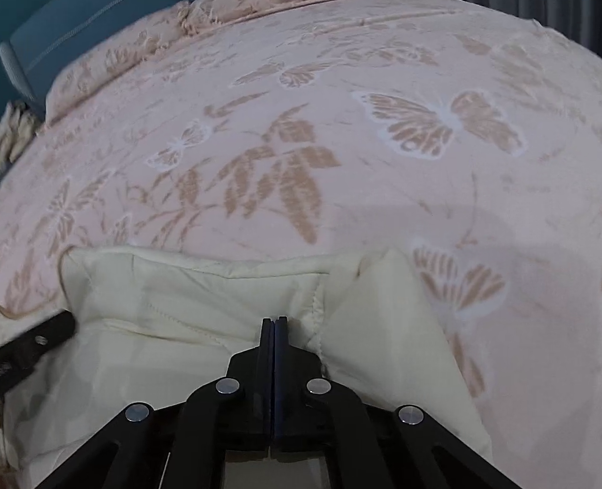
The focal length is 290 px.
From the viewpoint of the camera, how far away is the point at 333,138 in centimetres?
18.6

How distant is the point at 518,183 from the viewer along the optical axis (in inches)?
5.20

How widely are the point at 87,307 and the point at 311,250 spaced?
13.6cm

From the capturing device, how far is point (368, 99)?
0.697ft

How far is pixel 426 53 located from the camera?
0.270 m

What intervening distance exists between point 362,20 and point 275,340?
58.6cm

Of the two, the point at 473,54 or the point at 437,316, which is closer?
the point at 437,316

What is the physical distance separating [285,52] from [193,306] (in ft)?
1.237

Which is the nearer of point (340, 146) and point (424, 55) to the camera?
point (340, 146)

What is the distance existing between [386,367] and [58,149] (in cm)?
69.4

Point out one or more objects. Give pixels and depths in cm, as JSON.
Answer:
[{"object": "jacket", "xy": [196, 298], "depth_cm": 12.5}]

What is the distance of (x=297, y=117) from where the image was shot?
8.44 inches

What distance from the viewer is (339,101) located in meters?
0.219

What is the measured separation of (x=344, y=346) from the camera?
0.103 meters

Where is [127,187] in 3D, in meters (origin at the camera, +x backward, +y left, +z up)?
(-0.220, 0.149, 0.051)

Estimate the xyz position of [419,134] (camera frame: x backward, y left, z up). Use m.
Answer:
(-0.173, -0.079, 0.073)

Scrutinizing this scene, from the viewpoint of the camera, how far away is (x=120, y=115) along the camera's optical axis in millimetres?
386

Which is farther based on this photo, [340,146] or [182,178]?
[182,178]
